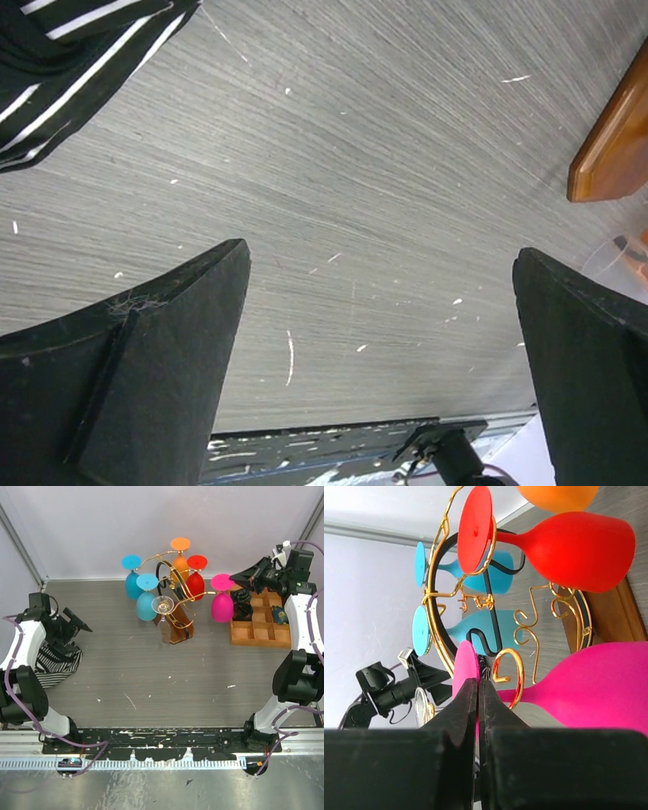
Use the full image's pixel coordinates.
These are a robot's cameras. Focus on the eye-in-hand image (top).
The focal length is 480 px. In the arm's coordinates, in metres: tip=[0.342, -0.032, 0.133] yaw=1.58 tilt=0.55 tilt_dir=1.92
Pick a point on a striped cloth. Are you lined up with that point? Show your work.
Striped cloth: pixel (70, 9)
Spot straight below the gripper: (253, 84)
Error right in the picture ≈ -0.060 m
Error up in the picture ≈ 0.056 m
Picture right, in the arm's axes = (cos(yaw), sin(yaw)) = (cos(1.58), sin(1.58)) = (-0.009, 1.000)
Picture up, in the arm's axes = (-sin(yaw), cos(yaw)) = (-1.000, -0.009)
Move = error right × picture right + error up × picture up = -0.060 × (-0.009, 1.000) + 0.056 × (-1.000, -0.009) = (-0.055, -0.061) m
New position = tip + move = (0.342, -0.032) + (-0.055, -0.061) = (0.287, -0.093) m
Length of the move = √((-0.055)² + (-0.061)²) = 0.082 m
Lined up (within 0.02 m)? 0.082 ≥ 0.02, so no
